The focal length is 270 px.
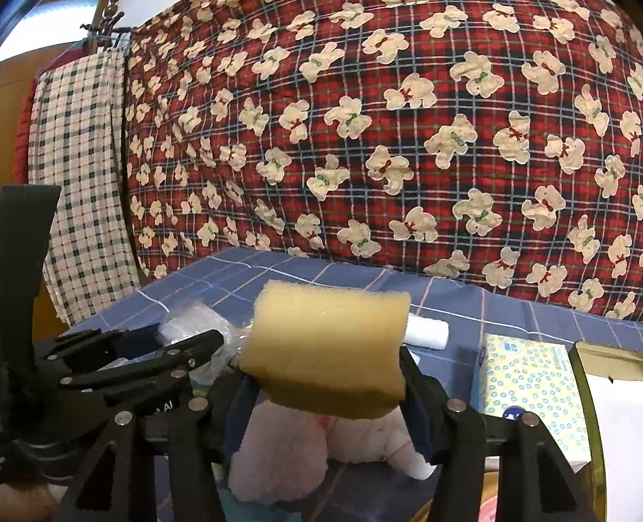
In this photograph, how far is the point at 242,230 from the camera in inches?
23.94

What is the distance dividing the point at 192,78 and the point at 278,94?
27.8 centimetres

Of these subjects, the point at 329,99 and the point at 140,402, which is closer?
the point at 140,402

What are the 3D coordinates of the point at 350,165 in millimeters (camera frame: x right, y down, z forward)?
(44, -150, 401)

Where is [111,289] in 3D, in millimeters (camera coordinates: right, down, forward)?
(-760, 86, 747)

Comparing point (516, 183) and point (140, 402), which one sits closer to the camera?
point (140, 402)

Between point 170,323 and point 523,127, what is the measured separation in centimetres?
45.5

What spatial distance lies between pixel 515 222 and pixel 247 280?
1.434 feet

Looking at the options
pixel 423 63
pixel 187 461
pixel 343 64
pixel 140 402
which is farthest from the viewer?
pixel 343 64

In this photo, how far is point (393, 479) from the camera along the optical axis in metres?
0.134

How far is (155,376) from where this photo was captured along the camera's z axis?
3.84 inches

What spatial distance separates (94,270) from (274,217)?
2.401ft

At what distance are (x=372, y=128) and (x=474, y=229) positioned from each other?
0.213 metres

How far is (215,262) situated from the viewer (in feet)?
1.736

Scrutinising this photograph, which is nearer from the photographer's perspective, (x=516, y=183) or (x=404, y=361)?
(x=404, y=361)

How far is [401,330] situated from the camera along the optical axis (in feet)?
0.307

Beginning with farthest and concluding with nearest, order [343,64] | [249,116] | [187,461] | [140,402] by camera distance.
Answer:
[249,116], [343,64], [140,402], [187,461]

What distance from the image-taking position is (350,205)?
42.9 cm

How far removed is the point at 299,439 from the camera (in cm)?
12.7

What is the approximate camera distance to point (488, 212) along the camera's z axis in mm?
332

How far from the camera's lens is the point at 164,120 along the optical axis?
60.1 centimetres

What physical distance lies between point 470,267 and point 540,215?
147mm

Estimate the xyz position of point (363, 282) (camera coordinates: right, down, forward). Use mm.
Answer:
(65, 33, 414)
